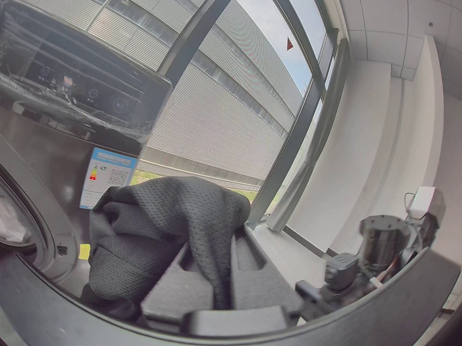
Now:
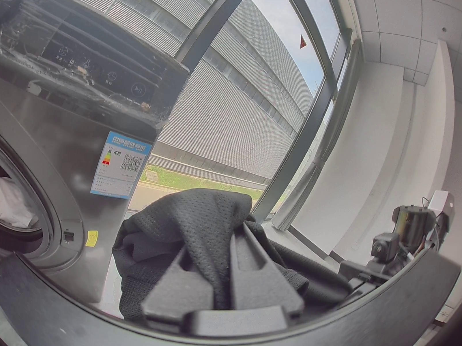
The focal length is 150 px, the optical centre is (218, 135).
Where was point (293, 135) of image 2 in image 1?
[284, 136]
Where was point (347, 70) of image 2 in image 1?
[334, 69]
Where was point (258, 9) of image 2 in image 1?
[245, 11]
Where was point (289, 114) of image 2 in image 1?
[279, 114]
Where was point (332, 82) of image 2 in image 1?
[320, 82]
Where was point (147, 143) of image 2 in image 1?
[132, 157]
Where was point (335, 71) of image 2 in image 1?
[322, 71]
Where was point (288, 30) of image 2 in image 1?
[275, 32]
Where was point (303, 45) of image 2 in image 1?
[290, 46]
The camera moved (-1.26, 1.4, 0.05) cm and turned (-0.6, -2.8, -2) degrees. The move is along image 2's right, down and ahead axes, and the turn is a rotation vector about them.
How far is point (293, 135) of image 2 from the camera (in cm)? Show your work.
Match in image 1: (284, 136)
Lens distortion: small
With the camera's turn undone = (284, 136) rotated by (0.6, 2.8, 2) degrees = (293, 137)
Parallax in y = 137 - 135 = 2 px, too small to triangulate
Estimated depth ≈ 147.6 cm
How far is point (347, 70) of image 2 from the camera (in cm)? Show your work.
Match in image 1: (334, 69)
Lens distortion: too large to triangulate
Estimated depth ≈ 150.5 cm
